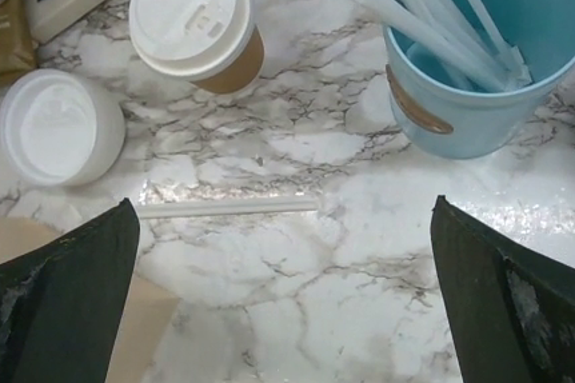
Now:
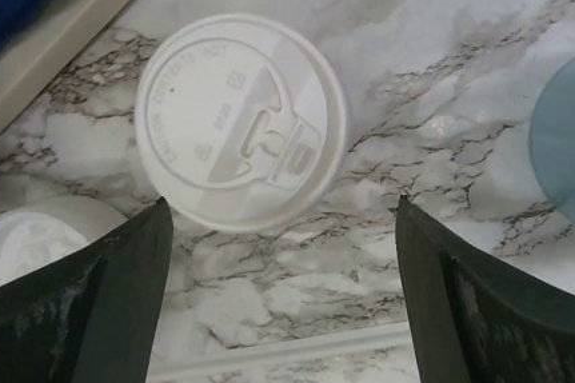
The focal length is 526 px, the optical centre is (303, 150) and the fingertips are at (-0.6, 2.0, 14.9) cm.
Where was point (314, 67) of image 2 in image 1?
out of view
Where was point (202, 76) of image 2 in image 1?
out of view
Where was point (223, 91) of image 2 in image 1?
out of view
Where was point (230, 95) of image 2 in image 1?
out of view
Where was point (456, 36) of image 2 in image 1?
[354, 13]
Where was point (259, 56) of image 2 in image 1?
out of view
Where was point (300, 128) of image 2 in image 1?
[219, 13]
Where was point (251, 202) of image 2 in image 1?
[183, 50]
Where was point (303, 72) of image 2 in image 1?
out of view
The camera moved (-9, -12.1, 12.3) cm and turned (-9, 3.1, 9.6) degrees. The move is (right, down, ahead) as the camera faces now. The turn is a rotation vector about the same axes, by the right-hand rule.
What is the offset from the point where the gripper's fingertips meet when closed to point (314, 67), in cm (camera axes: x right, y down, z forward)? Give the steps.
In image 1: out of view, so can't triangulate
Depth ≈ 19.8 cm
Right of the camera = (x - centre x) × depth / focal length = (314 - 303) × 19.8 / 526 = 0.4 cm
Down from the camera = (y - centre y) × depth / focal length = (67 - 150) × 19.8 / 526 = -3.1 cm
From the fingertips = (right, down, depth) - fingertips = (0.4, -3.1, 19.8) - (-0.6, 2.0, 14.9) = (1.0, -5.1, 4.9) cm
Between the fingers? no
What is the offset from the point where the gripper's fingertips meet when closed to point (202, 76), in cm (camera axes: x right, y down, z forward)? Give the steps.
In image 1: out of view, so can't triangulate
Depth ≈ 20.6 cm
Right of the camera = (x - centre x) × depth / focal length = (202 - 303) × 20.6 / 526 = -4.0 cm
Down from the camera = (y - centre y) × depth / focal length = (76 - 150) × 20.6 / 526 = -2.9 cm
From the fingertips = (right, down, depth) - fingertips = (-4.0, -2.9, 20.6) - (-0.6, 2.0, 14.9) = (-3.4, -4.9, 5.7) cm
Between the fingers? no
